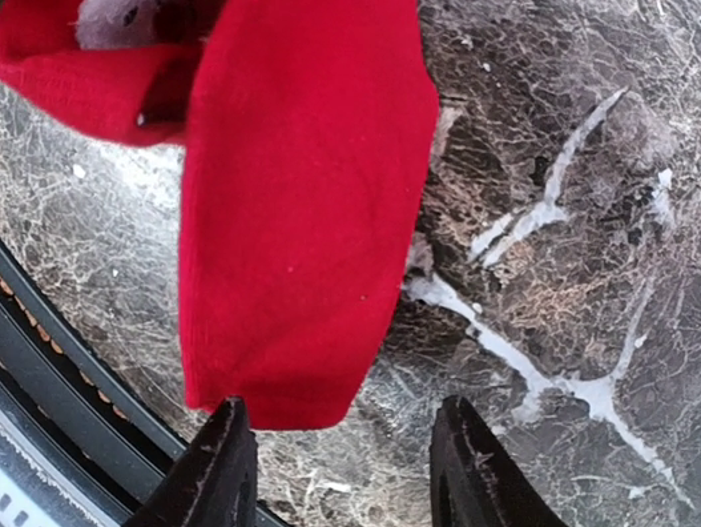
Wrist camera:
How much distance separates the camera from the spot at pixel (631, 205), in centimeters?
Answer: About 12.3 centimeters.
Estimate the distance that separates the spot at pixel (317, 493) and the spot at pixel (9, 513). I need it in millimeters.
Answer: It's about 150 millimeters.
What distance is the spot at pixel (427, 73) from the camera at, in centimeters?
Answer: 11.7 centimeters, roughly.
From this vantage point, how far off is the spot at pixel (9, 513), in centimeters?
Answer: It's 14.7 centimeters away.
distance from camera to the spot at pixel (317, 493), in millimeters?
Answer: Its depth is about 143 millimeters.
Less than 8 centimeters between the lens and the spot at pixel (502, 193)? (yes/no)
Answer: No
